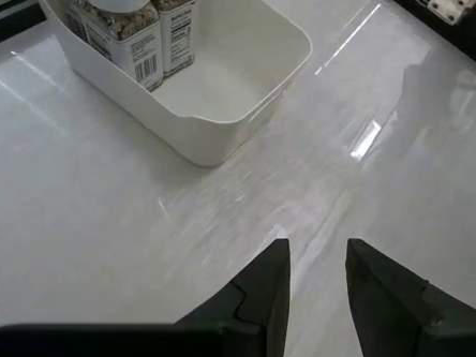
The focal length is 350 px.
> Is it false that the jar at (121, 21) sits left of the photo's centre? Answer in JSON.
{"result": "no"}
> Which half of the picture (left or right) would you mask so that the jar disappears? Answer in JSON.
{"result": "left"}
